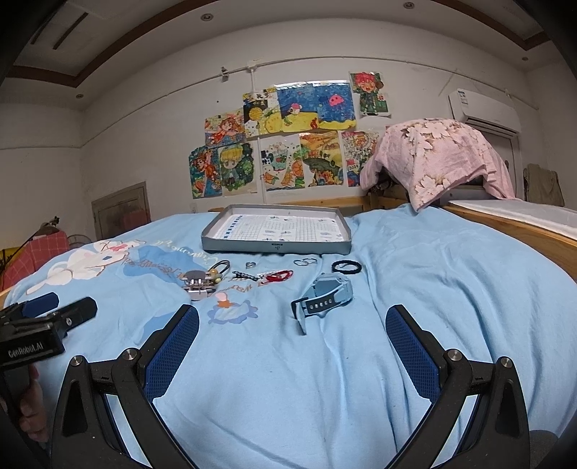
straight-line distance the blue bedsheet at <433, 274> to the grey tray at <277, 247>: 0.32 m
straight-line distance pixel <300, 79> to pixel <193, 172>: 1.00 m
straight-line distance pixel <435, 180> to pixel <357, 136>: 0.89 m
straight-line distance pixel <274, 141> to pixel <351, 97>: 0.61 m
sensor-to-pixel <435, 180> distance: 0.54 m
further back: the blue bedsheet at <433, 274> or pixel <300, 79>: Pixel <300, 79>
